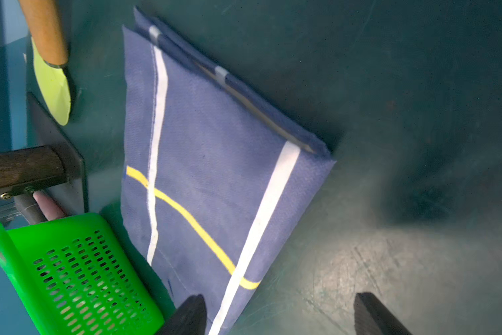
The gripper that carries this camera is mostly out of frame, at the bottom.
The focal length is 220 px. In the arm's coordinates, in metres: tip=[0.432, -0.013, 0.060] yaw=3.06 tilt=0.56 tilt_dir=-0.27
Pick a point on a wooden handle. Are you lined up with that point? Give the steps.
Wooden handle: pixel (40, 11)
Where the gripper would land: (318, 250)
Error right in the picture ≈ -0.233 m
Error up in the picture ≈ 0.138 m
Picture right, in the arm's axes = (cos(yaw), sin(yaw)) = (cos(3.06), sin(3.06)) = (-0.997, 0.082)
Picture up, in the arm's axes = (-sin(yaw), cos(yaw)) = (-0.082, -0.997)
Move = error right * picture right + error up * picture up = -0.233 * (-0.997, 0.082) + 0.138 * (-0.082, -0.997) = (0.221, -0.157) m
New position = tip + move = (0.432, -0.013) + (0.221, -0.157) = (0.653, -0.170) m
Length of the move = sqrt(0.221^2 + (-0.157)^2) = 0.271 m
Lined up (within 0.02 m)? 0.271 >= 0.02, so no
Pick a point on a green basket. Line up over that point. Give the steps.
Green basket: pixel (93, 311)
Where the gripper would land: (318, 250)
Error right in the picture ≈ -0.236 m
Error up in the picture ≈ -0.133 m
Picture right, in the arm's axes = (cos(yaw), sin(yaw)) = (cos(3.06), sin(3.06)) = (-0.997, 0.082)
Picture up, in the arm's axes = (-sin(yaw), cos(yaw)) = (-0.082, -0.997)
Move = error right * picture right + error up * picture up = -0.236 * (-0.997, 0.082) + (-0.133) * (-0.082, -0.997) = (0.246, 0.113) m
New position = tip + move = (0.432, -0.013) + (0.246, 0.113) = (0.678, 0.100) m
Length of the move = sqrt(0.246^2 + 0.113^2) = 0.271 m
Lined up already (within 0.02 m)? 0.271 >= 0.02, so no
